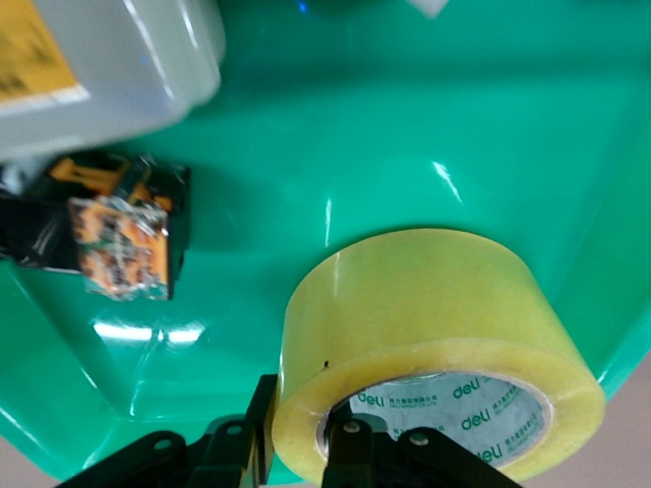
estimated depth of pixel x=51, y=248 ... 11 centimeters
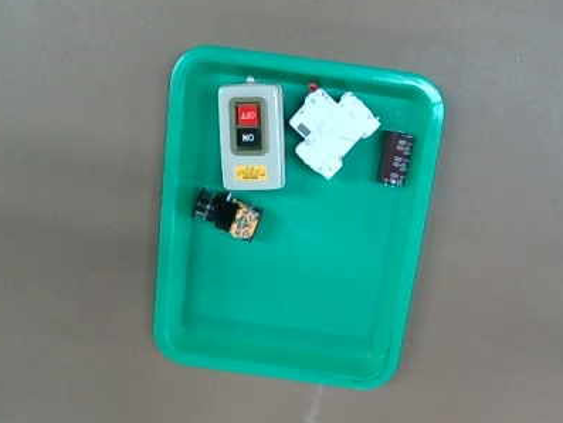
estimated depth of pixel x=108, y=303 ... 62 centimeters
